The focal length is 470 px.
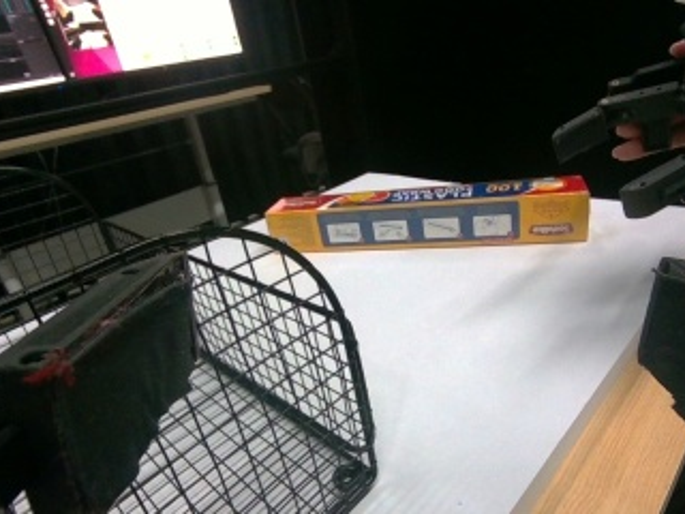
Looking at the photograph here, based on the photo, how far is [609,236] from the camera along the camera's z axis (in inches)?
17.46

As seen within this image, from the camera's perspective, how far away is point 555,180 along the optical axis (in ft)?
1.52

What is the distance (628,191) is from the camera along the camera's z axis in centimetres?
25.4

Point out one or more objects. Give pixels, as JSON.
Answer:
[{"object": "basket", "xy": [275, 354]}, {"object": "box", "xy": [435, 215]}]

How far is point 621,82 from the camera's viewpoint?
1.058ft

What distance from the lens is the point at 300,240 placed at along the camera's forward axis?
54.6 centimetres

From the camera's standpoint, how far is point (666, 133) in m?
0.31

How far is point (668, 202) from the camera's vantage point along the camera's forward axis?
254 millimetres
